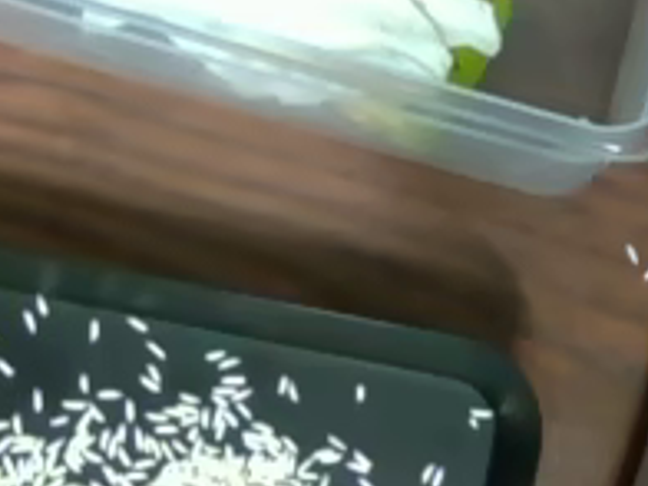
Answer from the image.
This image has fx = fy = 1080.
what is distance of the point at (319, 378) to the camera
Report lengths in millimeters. 335 mm or so.
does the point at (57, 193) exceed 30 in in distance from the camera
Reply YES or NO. NO.
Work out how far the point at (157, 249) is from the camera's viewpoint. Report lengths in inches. That's 14 in.
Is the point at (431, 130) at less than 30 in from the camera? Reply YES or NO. YES.
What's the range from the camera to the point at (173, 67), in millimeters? 331 mm from the camera.
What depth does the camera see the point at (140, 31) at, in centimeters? It's 29 cm away.
